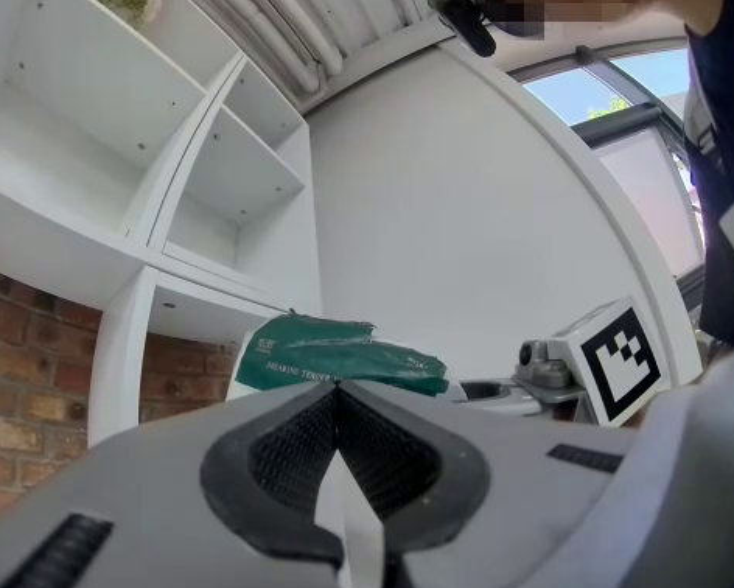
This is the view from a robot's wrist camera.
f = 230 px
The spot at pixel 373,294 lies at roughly 786 millimetres from the camera.
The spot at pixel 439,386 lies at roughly 166 millimetres from the camera.
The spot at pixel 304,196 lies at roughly 512 millimetres from the camera.
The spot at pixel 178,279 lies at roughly 193 millimetres from the camera.
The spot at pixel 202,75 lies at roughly 386 millimetres from the camera.
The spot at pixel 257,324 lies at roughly 328 millimetres from the camera.
